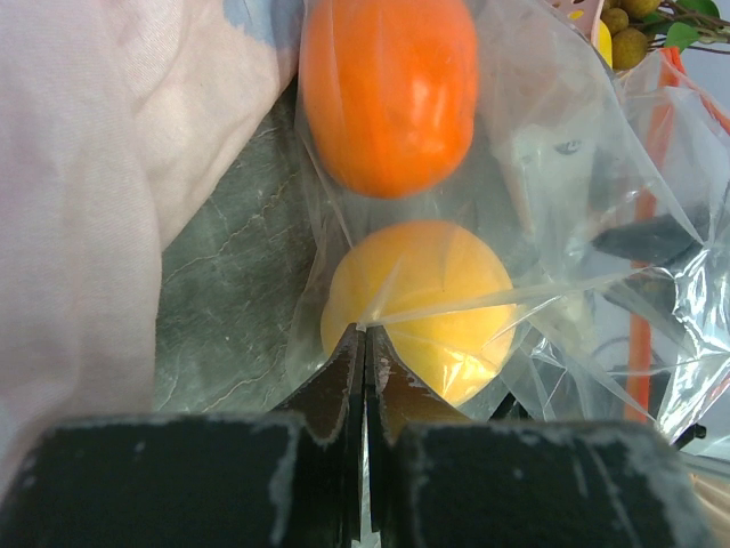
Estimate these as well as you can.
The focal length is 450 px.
The camera is separated from the red-orange fruit at (387, 91) by 148 millimeters.
From the lens, the cloth at (69, 171) is about 70 millimeters away.
In this image, the depth of the point at (415, 395) is roughly 86 millimeters.
The distance between the lens and the yellow-orange fruit at (416, 296) is 151 millimeters.
Going straight from the cloth at (69, 171) to the yellow-orange fruit at (416, 296) covers 106 millimeters.
The camera depth at the zip-top bag at (572, 171) is 230 millimeters.
The z-distance from the camera to the point at (267, 135) is 168 millimeters.
